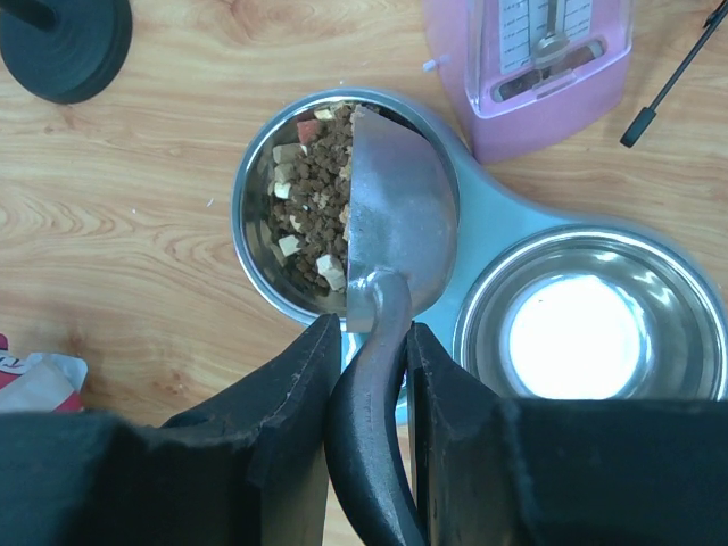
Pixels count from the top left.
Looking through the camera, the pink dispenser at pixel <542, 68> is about 22cm away.
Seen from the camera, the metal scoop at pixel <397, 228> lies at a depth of 16cm.
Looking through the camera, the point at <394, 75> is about 32cm away.
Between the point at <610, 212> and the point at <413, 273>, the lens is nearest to the point at <413, 273>.
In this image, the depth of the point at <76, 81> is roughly 37cm.
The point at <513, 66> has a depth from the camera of 22cm.
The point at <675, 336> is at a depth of 25cm.
